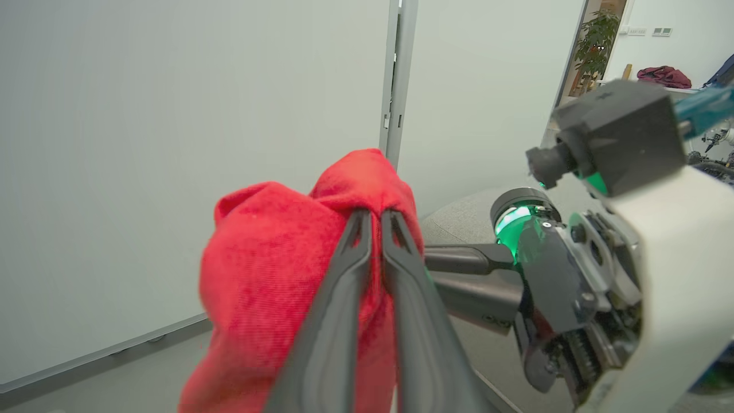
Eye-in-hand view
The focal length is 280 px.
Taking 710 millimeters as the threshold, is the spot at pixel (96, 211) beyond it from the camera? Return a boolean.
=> false
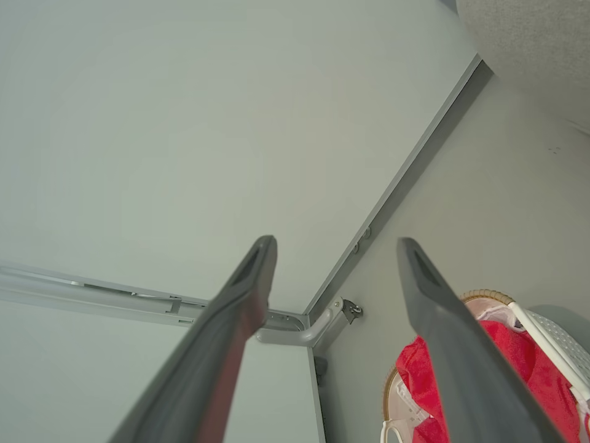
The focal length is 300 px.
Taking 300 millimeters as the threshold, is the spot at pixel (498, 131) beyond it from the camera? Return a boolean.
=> true
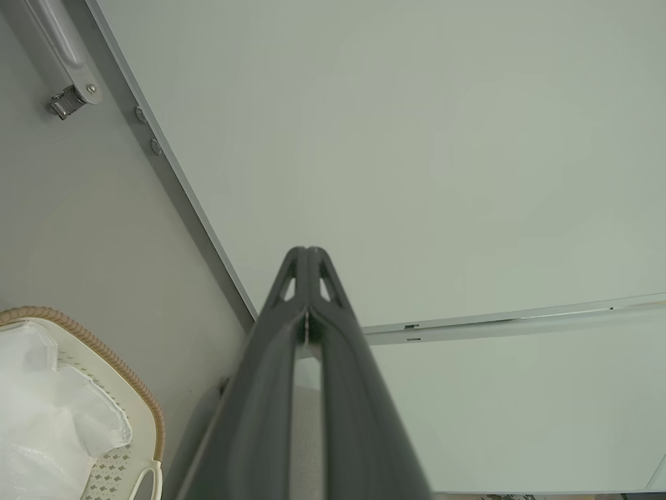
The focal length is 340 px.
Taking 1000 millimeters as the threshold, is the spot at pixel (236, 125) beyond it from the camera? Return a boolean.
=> false
